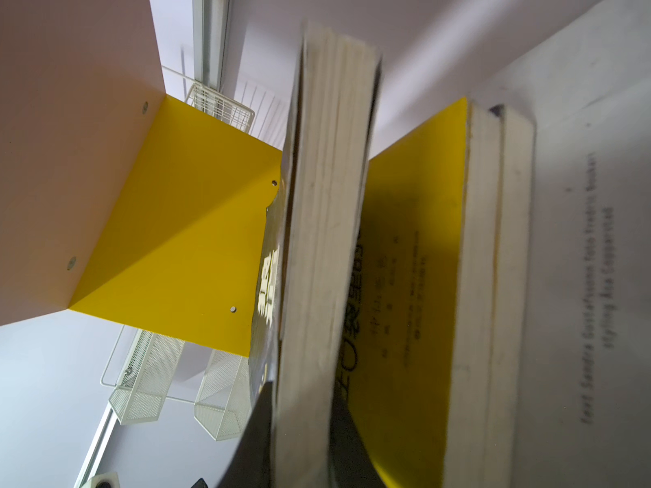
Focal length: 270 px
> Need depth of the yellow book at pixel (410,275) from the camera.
about 11.2 cm
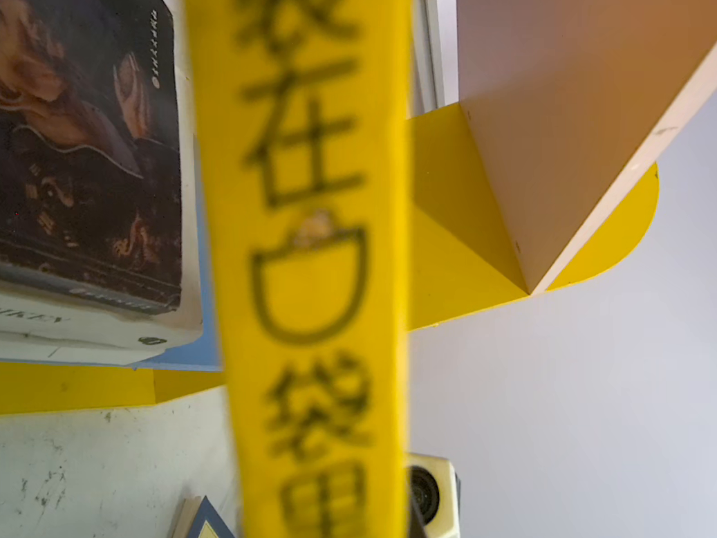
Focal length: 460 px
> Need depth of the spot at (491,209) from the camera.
about 45.0 cm
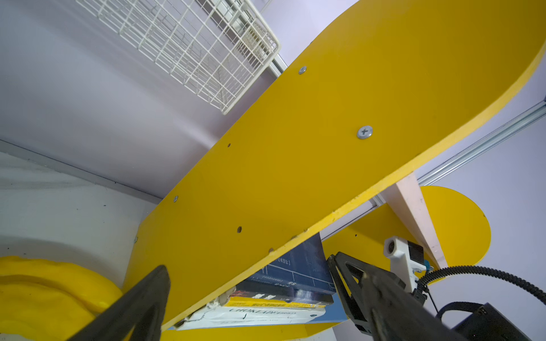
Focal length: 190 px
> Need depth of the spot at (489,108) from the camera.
about 10.0 cm
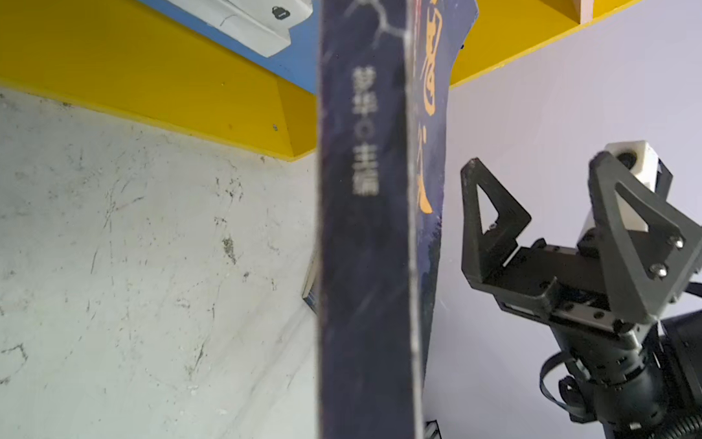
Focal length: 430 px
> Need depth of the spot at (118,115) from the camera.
about 40.3 cm
